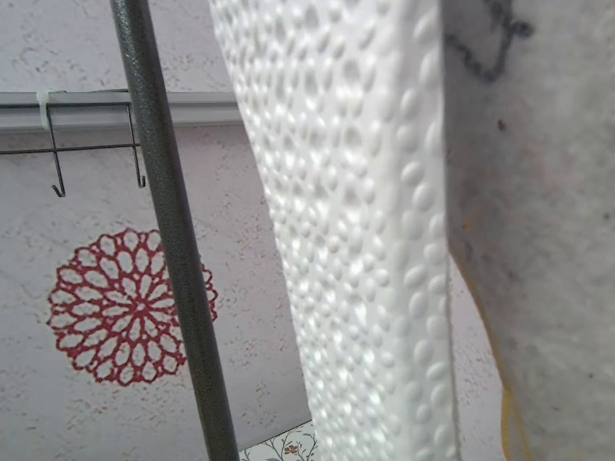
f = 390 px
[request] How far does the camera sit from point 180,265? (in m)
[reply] Around 0.208 metres
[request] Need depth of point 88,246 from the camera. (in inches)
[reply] Around 18.1 inches
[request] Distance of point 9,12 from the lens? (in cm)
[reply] Around 43.3 centimetres
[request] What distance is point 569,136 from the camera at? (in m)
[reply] Around 0.081 metres
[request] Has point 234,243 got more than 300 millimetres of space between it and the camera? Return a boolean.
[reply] True
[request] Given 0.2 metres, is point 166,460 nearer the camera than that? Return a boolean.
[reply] False
